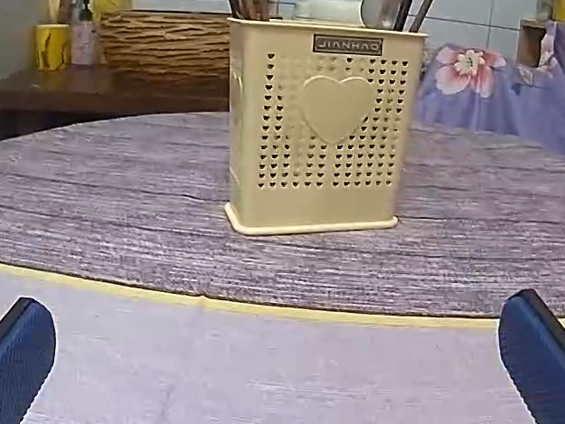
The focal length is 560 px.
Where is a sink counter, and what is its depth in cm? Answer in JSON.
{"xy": [103, 89], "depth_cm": 98.5}
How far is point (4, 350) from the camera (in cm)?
8.6
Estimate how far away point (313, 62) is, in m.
0.380
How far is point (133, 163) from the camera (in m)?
0.551
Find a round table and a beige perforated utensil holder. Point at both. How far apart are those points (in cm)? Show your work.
Round table: at (276, 420), depth ≈ 21.4 cm
Beige perforated utensil holder: at (323, 127), depth ≈ 39.6 cm
Gap in the image plane ≈ 13.2 cm
Depth gap = 39.6 - 21.4 = 18.2 cm
Total distance = √(gap in the image plane² + depth gap²) = √(13.2² + 18.2²) = 22.5 cm
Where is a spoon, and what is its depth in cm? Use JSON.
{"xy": [376, 5], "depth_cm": 44.2}
